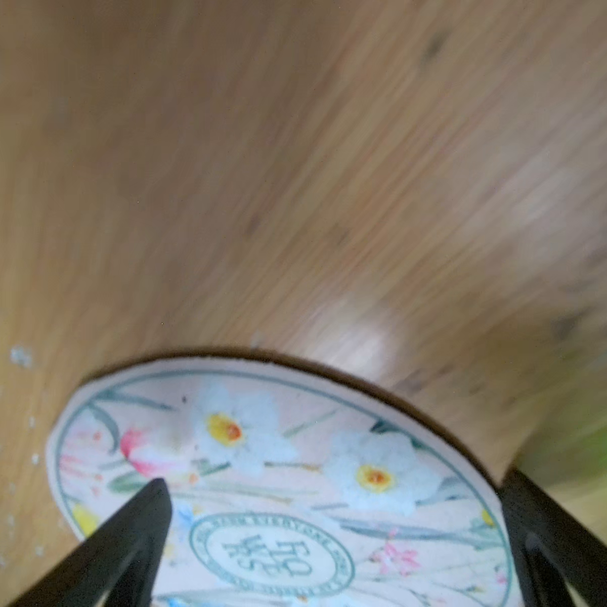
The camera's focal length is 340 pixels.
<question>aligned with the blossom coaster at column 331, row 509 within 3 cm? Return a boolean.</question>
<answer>true</answer>
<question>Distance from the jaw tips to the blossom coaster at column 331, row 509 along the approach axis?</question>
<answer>Depth-wise, along the approach, the blossom coaster at column 331, row 509 lies in front of the fingers by 0.005 m.</answer>
